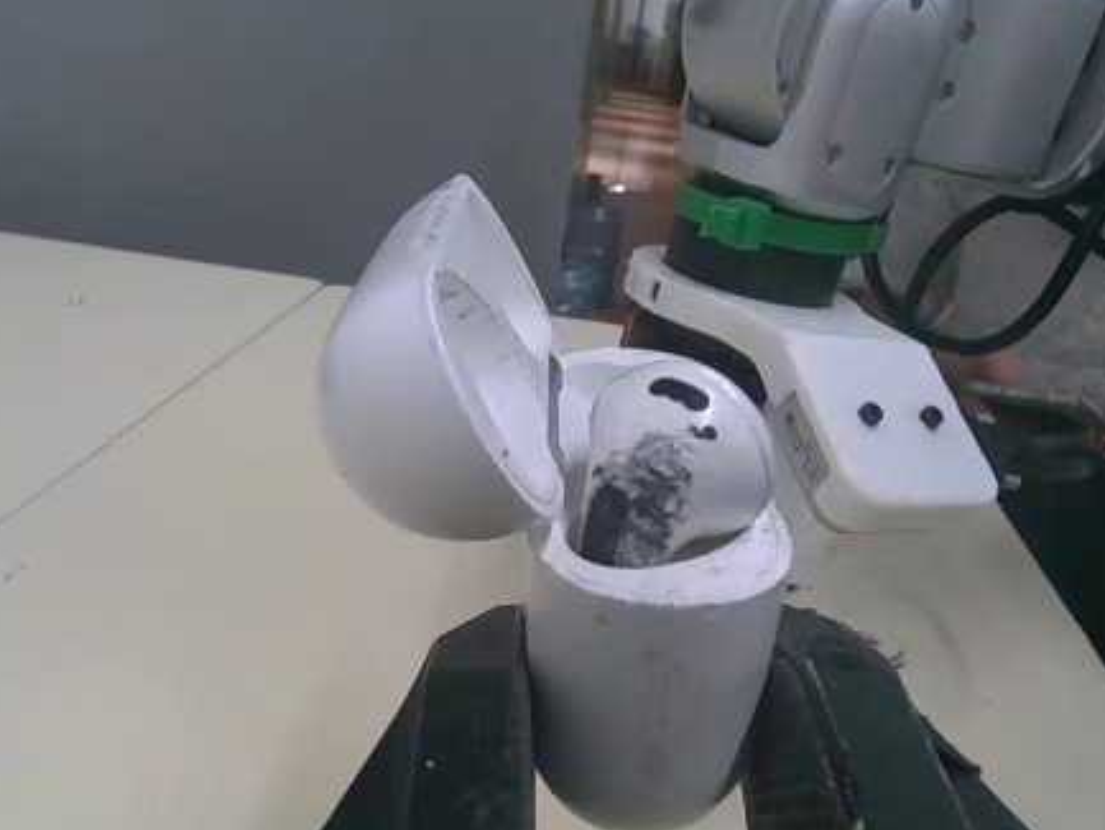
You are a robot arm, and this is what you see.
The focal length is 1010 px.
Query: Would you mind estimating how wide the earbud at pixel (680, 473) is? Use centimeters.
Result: 1.3 centimeters
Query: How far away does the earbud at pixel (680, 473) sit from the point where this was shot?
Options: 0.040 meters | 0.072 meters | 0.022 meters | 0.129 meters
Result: 0.072 meters
